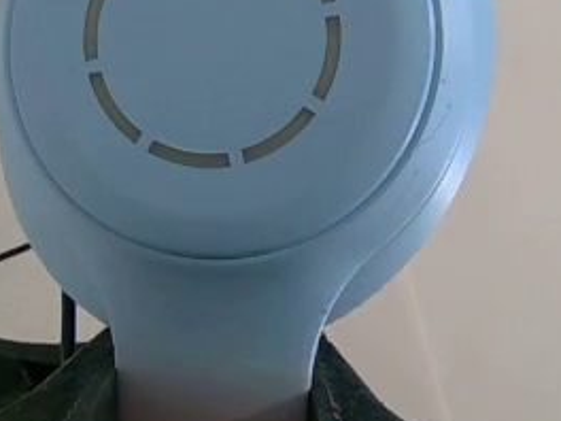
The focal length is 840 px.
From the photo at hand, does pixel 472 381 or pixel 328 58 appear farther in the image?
pixel 472 381

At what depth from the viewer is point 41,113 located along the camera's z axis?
0.110 m

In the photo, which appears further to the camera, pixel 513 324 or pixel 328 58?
pixel 513 324

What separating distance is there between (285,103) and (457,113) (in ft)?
0.076

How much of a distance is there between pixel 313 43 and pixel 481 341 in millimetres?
773

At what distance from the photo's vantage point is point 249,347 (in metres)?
0.117

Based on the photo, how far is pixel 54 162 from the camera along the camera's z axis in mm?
110

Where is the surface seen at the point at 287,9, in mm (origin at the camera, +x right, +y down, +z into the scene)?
(1, -26, 109)

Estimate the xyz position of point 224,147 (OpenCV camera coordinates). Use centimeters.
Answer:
(-0.7, -0.8, 10.9)

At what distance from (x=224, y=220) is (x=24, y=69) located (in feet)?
0.108

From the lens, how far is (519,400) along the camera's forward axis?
838mm

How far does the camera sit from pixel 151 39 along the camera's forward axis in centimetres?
10.9

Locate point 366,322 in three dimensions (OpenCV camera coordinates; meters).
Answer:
(0.086, 0.112, 0.837)

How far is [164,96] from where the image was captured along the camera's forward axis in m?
0.109

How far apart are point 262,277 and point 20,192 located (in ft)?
0.120

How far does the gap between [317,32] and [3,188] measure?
0.775 metres

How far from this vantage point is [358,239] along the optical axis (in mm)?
113

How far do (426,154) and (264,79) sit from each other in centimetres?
2.3

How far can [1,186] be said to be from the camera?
83.0 centimetres

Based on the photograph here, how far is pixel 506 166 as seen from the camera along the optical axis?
854mm

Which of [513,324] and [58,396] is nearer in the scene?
[58,396]
